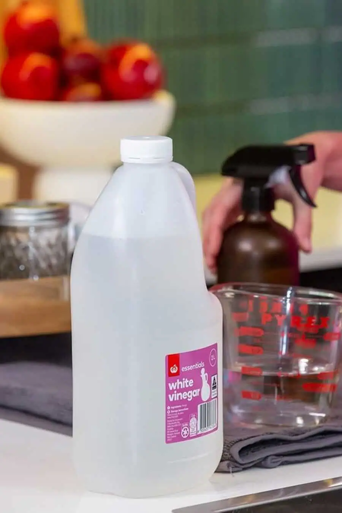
Input: Depth reading at the spot at (72, 140)? Measure in feet. Digits only.
Output: 6.4
Input: From the camera, how far is the amber glass spray bottle near (257, 223)? Measure in feet. Digits only.
Output: 4.1
Input: Work out how far the plastic jug of white vinegar near (145, 334) is from the camera's viewpoint. Measure in feet. Digits only.
Output: 3.3
Input: please estimate depth for the pink label on bottle near (190, 394)
Measure in feet. Digits only.
Output: 3.3
Input: Work out whether the black spray trigger nozzle near (271, 166) or the white screw cap near (146, 149) is the more distant one.
Output: black spray trigger nozzle
Input: How far are the amber glass spray bottle near (257, 223) and the black spray trigger nozzle near (271, 166) from each other? Measure in feet. Digits only.
Output: 0.2
Input: What distance separates the plastic jug of white vinegar near (145, 334) from the red apple near (131, 71)? Measure in feet. Digits only.
Output: 3.5
